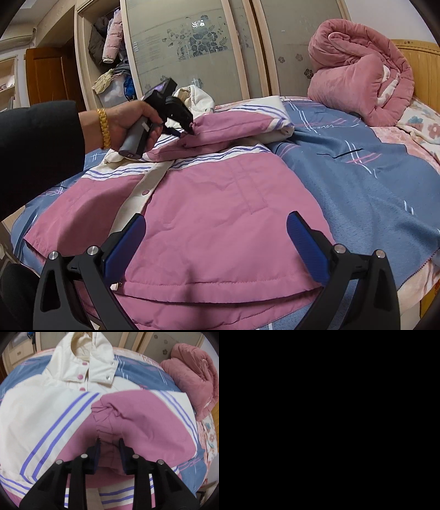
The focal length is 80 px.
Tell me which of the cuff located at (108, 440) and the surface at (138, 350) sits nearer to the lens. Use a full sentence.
Of the cuff located at (108, 440) and the surface at (138, 350), nearest the camera position is the cuff located at (108, 440).
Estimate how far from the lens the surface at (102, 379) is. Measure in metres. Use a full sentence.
The camera sees the surface at (102, 379) at a depth of 0.198m.
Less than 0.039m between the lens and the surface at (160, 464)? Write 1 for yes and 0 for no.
0
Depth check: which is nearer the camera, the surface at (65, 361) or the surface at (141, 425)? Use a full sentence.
Between the surface at (65, 361) and the surface at (141, 425), the one that comes first in depth is the surface at (141, 425).
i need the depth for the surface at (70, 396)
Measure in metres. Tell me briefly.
Measured from the camera, the surface at (70, 396) is 0.158m away.
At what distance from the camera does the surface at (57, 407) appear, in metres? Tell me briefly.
The surface at (57, 407) is at a depth of 0.142m.
